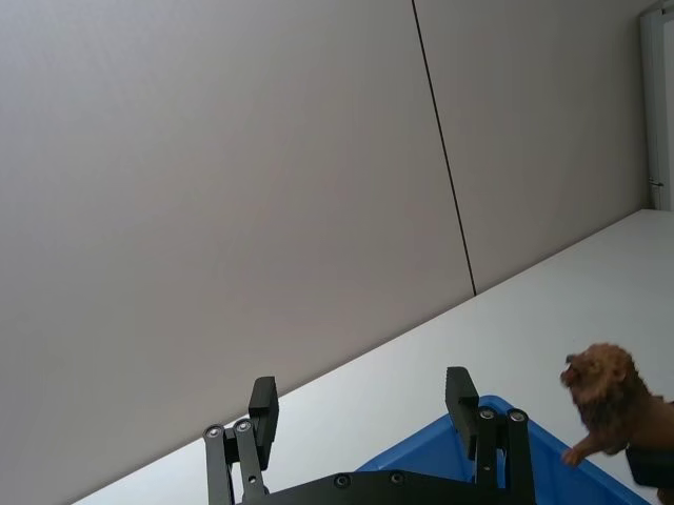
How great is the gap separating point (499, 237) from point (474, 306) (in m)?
0.123

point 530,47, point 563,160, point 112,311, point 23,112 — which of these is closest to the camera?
point 23,112

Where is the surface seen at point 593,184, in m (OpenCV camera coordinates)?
(0.453, -0.110, 0.732)

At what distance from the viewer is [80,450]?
0.475 metres

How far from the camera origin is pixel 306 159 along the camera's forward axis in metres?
0.529

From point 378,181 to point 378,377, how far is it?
0.866 ft

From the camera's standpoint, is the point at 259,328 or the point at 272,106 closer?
the point at 272,106

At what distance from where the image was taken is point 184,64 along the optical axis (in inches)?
18.10

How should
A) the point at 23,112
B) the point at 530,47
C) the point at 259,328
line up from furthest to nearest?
the point at 530,47 > the point at 259,328 > the point at 23,112

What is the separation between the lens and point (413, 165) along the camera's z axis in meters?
0.588

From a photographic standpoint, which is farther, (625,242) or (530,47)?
(625,242)

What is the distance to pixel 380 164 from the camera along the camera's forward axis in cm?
56.8

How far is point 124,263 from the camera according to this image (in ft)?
1.531

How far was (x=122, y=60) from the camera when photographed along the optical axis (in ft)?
1.432

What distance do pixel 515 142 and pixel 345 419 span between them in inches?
19.01

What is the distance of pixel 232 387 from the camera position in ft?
1.762

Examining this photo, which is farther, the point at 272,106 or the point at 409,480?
the point at 272,106

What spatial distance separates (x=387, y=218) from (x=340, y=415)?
0.266 meters

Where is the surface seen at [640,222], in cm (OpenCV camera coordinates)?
(55.4, -4.3, 75.4)

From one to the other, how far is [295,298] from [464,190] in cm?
30.2

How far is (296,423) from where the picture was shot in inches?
20.10

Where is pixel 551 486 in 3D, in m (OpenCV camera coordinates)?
(0.163, 0.185, 0.315)

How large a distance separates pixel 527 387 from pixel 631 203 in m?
0.524
